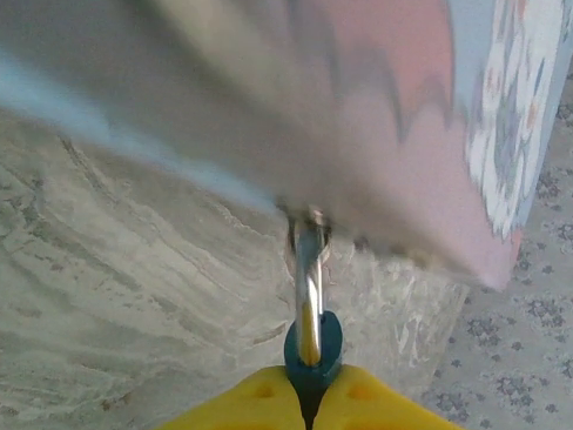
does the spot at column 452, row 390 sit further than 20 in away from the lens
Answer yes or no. yes
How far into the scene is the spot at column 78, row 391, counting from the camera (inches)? ~5.4 in
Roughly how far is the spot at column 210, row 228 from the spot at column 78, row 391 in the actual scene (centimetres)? ~6.5 cm
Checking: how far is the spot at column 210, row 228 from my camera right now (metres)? ~0.163 m
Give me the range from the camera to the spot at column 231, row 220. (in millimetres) ~172 mm
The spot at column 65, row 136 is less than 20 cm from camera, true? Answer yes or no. yes
